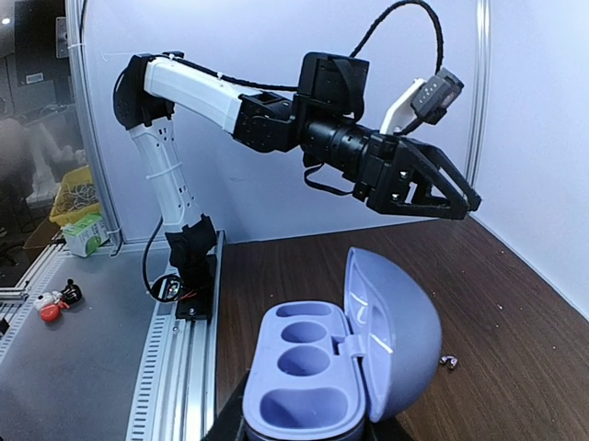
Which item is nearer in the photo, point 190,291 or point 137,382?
point 137,382

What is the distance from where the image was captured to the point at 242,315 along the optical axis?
1.751ft

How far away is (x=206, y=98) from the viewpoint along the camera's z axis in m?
0.367

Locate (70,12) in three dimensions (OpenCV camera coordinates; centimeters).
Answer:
(-51.5, -46.5, 46.2)

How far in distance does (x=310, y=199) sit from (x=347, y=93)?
478mm

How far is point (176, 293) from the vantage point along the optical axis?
58.1 centimetres

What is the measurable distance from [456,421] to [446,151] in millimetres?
692

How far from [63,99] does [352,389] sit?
0.911 meters

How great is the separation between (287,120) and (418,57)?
0.532 metres

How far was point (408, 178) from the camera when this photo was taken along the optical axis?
0.845 ft

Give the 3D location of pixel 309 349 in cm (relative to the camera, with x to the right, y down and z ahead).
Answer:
(0.3, 3.5, 7.8)

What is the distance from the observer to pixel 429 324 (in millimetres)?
66

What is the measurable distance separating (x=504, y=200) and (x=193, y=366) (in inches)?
31.87

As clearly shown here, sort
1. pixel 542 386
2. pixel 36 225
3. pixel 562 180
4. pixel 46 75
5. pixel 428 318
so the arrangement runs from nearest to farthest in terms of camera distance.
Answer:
pixel 428 318, pixel 542 386, pixel 562 180, pixel 46 75, pixel 36 225

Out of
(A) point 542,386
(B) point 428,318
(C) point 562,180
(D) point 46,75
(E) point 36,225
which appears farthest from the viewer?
(E) point 36,225

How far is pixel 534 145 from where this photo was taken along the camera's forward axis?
575 mm

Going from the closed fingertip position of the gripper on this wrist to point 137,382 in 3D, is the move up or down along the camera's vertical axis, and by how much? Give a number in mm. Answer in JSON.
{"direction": "down", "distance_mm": 199}

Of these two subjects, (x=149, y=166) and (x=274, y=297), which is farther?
(x=274, y=297)

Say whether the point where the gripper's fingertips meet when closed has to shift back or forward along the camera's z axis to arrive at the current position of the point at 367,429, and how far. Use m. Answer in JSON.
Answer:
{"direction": "back", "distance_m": 0.027}

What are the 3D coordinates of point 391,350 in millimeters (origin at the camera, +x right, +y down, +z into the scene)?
(20, 28, 60)

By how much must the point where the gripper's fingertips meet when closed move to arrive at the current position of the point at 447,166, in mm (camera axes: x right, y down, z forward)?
(151, -108, 201)

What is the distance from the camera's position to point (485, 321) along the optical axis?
0.480 m

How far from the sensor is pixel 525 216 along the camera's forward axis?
2.072ft

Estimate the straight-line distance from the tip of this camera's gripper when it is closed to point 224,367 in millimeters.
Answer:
399

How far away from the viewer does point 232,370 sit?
0.428m

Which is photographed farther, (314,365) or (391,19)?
(391,19)

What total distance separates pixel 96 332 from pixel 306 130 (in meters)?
0.520
